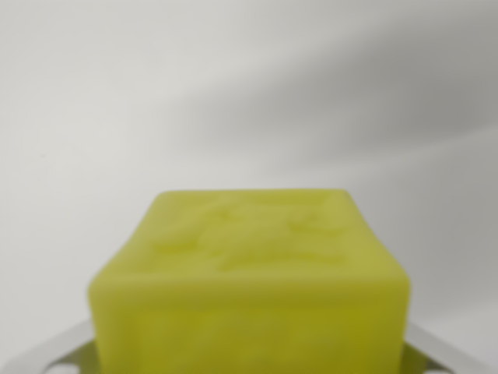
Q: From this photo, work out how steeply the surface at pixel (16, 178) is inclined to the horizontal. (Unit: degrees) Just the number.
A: 0
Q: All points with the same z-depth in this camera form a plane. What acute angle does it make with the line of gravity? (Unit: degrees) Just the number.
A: 73
